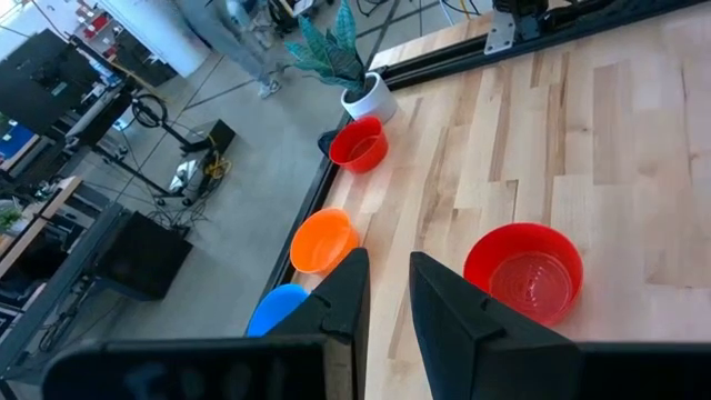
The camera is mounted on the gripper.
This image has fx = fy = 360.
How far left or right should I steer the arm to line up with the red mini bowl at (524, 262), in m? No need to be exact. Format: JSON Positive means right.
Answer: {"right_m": 0.18}
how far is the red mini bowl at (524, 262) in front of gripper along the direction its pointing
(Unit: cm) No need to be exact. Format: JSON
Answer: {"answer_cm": 28}
